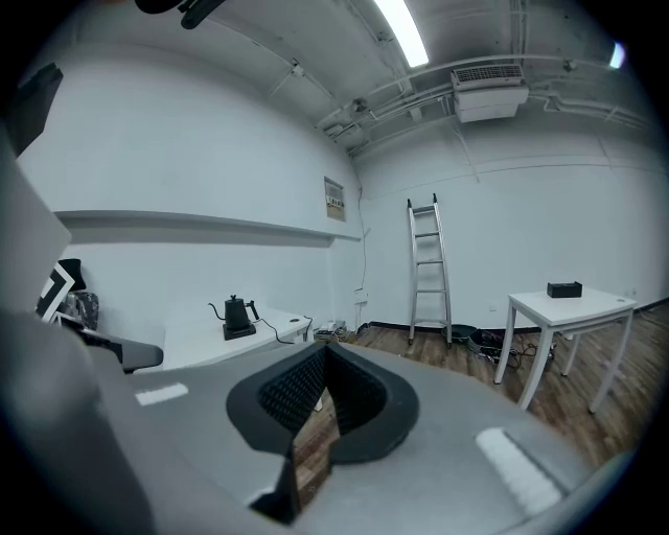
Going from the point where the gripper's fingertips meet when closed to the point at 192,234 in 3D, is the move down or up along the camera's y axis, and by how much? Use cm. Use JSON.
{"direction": "up", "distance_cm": 26.1}

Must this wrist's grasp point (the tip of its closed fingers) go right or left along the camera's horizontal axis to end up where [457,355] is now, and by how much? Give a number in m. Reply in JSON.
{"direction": "right", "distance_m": 1.334}

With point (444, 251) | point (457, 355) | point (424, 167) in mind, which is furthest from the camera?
point (424, 167)

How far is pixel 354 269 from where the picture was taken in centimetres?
232.8

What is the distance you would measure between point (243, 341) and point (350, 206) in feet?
7.112

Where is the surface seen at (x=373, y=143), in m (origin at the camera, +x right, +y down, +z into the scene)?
(0.653, -2.000, 2.216)

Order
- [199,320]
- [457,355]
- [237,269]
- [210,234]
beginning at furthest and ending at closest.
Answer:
[457,355] > [237,269] > [210,234] > [199,320]

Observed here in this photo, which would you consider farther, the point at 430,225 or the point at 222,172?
the point at 430,225

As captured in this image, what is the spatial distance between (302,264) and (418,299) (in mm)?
1654

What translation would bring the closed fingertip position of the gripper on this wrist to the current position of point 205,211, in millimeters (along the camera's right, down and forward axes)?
(-835, -393, 727)

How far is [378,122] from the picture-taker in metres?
1.834

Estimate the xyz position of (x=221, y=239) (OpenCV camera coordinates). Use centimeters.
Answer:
(-87.9, -18.5, 106.3)

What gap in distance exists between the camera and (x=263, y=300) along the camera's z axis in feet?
4.306

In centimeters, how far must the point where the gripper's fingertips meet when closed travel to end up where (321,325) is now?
189.3

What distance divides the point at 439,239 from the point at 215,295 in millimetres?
2509

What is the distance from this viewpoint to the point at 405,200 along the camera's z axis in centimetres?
210.4

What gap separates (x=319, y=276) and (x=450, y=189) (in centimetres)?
209.6

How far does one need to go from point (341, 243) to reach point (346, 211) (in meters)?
0.480

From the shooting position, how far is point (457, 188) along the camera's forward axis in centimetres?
167.1

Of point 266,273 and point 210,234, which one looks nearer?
point 210,234

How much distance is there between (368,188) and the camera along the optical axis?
2.424 m

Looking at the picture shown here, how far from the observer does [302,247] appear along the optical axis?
1739mm

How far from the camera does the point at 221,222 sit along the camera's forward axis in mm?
1022

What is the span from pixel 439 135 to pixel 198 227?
3.116 meters

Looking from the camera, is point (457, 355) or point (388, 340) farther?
point (388, 340)

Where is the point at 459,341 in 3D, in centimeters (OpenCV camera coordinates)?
(150.9, 93.9, 149.8)

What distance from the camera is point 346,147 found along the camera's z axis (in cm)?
235.2
